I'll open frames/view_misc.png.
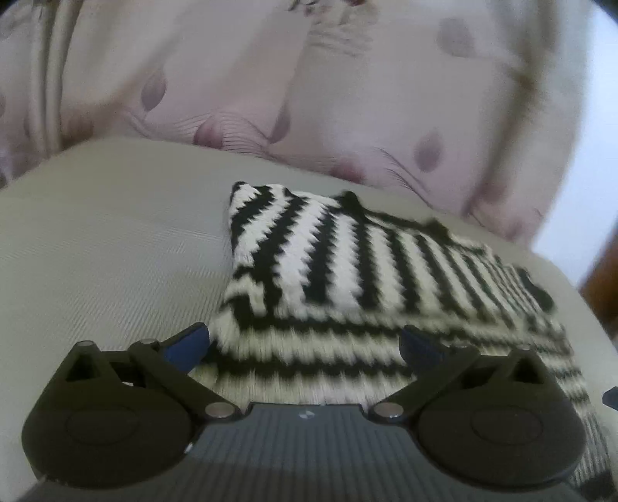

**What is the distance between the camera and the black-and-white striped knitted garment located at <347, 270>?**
27.9 cm.

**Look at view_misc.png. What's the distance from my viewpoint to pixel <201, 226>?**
28.1 cm.

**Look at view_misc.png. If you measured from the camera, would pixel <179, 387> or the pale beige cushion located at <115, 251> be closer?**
Pixel <179, 387>.

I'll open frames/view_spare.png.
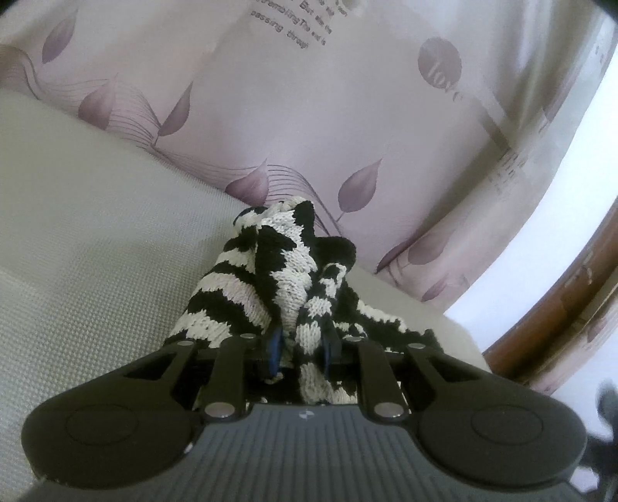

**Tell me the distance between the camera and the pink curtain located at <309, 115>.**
31.2 cm.

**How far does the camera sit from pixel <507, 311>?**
67.9 cm.

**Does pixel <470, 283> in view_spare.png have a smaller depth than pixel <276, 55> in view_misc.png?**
No.

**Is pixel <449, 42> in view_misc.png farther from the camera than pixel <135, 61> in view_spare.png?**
Yes.

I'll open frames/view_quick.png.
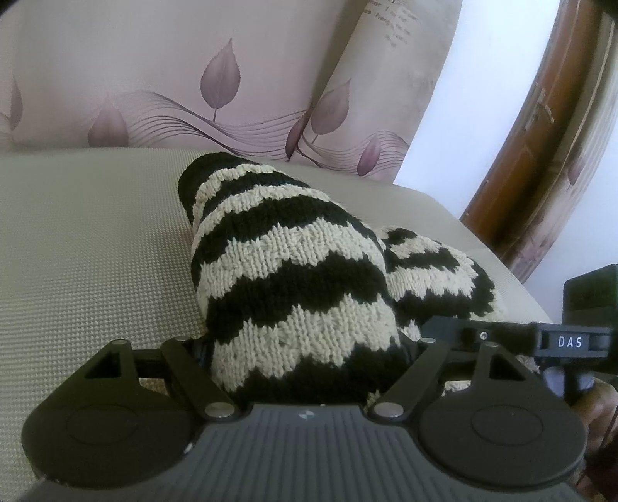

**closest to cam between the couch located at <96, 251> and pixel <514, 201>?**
The couch located at <96, 251>.

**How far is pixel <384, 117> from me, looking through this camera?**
42.9 cm.

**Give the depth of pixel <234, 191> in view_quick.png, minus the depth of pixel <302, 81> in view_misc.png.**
-24.4 cm.

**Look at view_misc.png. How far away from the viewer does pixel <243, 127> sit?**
43.6 cm.

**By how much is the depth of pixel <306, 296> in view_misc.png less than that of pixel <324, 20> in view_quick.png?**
4.6 cm.

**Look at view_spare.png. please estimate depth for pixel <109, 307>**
15.5 cm.

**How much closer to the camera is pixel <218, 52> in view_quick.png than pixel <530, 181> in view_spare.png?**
13.7 cm.

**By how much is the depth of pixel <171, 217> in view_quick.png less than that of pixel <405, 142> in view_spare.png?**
13.2 cm.

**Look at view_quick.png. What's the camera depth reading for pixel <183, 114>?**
30.5 cm.

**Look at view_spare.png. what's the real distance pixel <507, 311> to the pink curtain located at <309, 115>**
77.0 cm.

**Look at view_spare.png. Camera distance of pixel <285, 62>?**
25.3 cm.

